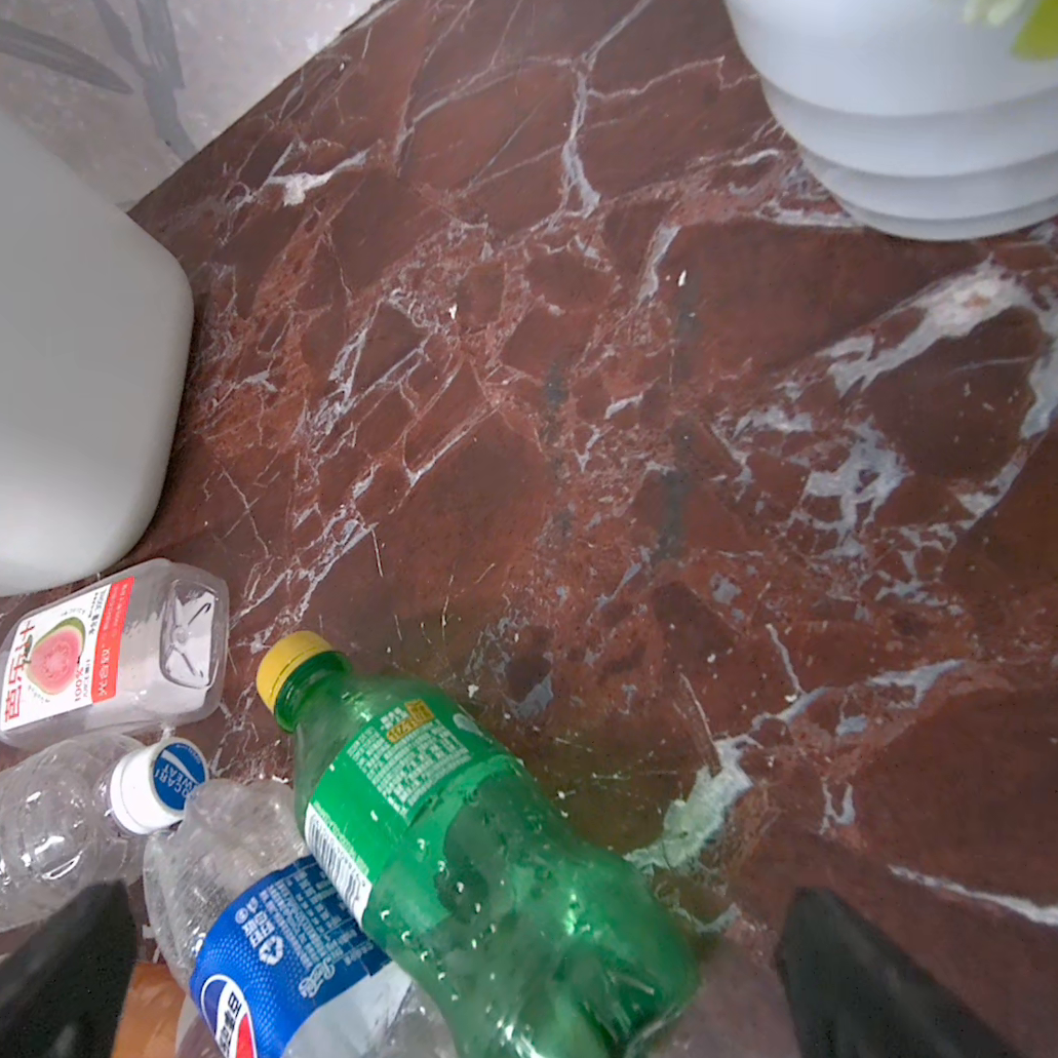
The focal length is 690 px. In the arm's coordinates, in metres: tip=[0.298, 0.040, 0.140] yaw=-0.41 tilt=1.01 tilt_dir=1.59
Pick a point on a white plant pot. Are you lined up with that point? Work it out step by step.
White plant pot: pixel (955, 142)
Where the gripper would land if lowered straight down: (696, 877)
Error right in the picture ≈ 0.096 m
Error up in the picture ≈ 0.148 m
Picture right, in the arm's axes = (cos(yaw), sin(yaw)) = (cos(-0.41), sin(-0.41)) = (0.917, -0.399)
Picture up, in the arm's axes = (-sin(yaw), cos(yaw)) = (0.399, 0.917)
Move = error right × picture right + error up × picture up = 0.096 × (0.917, -0.399) + 0.148 × (0.399, 0.917) = (0.147, 0.097) m
Target = tip + move = (0.298, 0.040) + (0.147, 0.097) = (0.445, 0.137) m
Length of the move = √(0.147² + 0.097²) = 0.176 m
Lined up (within 0.02 m)? 0.176 ≥ 0.02, so no
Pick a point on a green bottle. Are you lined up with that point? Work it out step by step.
Green bottle: pixel (523, 924)
Where the gripper would land if lowered straight down: (696, 877)
Error right in the picture ≈ -0.028 m
Error up in the picture ≈ -0.008 m
Picture right, in the arm's axes = (cos(yaw), sin(yaw)) = (cos(-0.41), sin(-0.41)) = (0.917, -0.399)
Picture up, in the arm's axes = (-sin(yaw), cos(yaw)) = (0.399, 0.917)
Move = error right × picture right + error up × picture up = -0.028 × (0.917, -0.399) + (-0.008) × (0.399, 0.917) = (-0.029, 0.004) m
Target = tip + move = (0.298, 0.040) + (-0.029, 0.004) = (0.269, 0.044) m
Length of the move = √((-0.029)² + 0.004²) = 0.029 m
Lined up (within 0.02 m)? 0.029 ≥ 0.02, so no
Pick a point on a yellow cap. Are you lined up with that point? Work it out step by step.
Yellow cap: pixel (299, 647)
Where the gripper would land if lowered straight down: (696, 877)
Error right in the picture ≈ -0.118 m
Error up in the picture ≈ 0.069 m
Picture right, in the arm's axes = (cos(yaw), sin(yaw)) = (cos(-0.41), sin(-0.41)) = (0.917, -0.399)
Picture up, in the arm's axes = (-sin(yaw), cos(yaw)) = (0.399, 0.917)
Move = error right × picture right + error up × picture up = -0.118 × (0.917, -0.399) + 0.069 × (0.399, 0.917) = (-0.081, 0.110) m
Target = tip + move = (0.298, 0.040) + (-0.081, 0.110) = (0.217, 0.150) m
Length of the move = √((-0.081)² + 0.110²) = 0.137 m
Lined up (within 0.02 m)? 0.137 ≥ 0.02, so no
